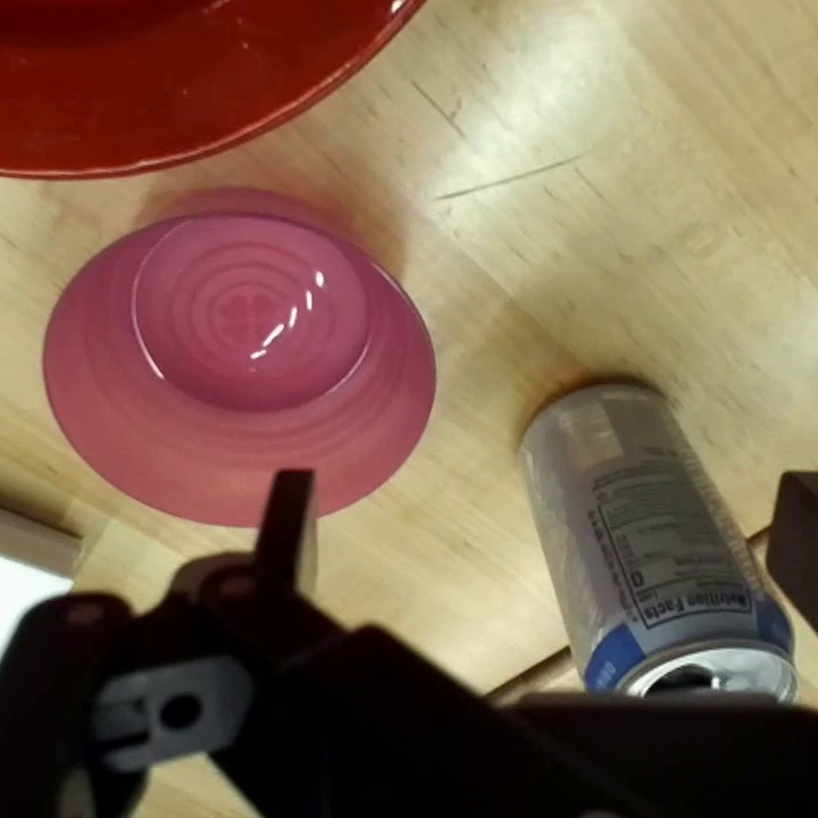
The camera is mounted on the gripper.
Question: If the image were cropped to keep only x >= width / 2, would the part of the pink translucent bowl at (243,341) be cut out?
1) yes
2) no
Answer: 1

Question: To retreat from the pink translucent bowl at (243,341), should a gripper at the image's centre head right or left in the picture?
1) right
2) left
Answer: 1

